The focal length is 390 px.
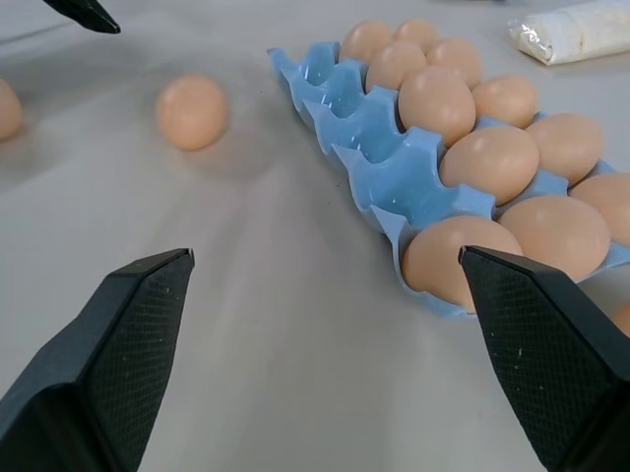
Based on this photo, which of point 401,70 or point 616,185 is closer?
point 616,185

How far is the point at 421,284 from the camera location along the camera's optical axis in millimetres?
163

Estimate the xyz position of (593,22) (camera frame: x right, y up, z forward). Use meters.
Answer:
(0.284, 0.210, 0.386)

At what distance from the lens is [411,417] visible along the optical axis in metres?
0.143

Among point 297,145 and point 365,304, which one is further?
point 297,145

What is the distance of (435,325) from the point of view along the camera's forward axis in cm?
17.1

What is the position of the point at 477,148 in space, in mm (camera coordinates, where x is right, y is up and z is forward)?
(89, 44, 203)

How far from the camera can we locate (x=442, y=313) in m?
0.159

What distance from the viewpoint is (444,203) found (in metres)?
0.191

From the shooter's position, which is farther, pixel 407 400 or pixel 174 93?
pixel 174 93

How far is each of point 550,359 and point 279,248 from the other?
14.5cm

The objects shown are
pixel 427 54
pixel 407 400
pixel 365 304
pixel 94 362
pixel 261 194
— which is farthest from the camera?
pixel 427 54

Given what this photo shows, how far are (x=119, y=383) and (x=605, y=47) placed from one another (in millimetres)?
504

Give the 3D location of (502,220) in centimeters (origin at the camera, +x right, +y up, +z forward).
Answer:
(9.0, 0.6, 18.0)

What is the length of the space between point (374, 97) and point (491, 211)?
96mm

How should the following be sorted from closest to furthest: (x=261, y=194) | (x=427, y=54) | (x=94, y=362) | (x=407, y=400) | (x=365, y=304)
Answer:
(x=94, y=362), (x=407, y=400), (x=365, y=304), (x=261, y=194), (x=427, y=54)

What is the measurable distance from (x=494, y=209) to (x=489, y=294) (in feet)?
0.405

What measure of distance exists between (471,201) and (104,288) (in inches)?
6.56

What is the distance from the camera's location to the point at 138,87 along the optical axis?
30.9 cm

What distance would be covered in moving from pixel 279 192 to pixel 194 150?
69 mm

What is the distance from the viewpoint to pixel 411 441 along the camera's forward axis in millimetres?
137

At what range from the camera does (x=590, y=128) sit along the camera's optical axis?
0.215 m

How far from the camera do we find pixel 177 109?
23.4 cm
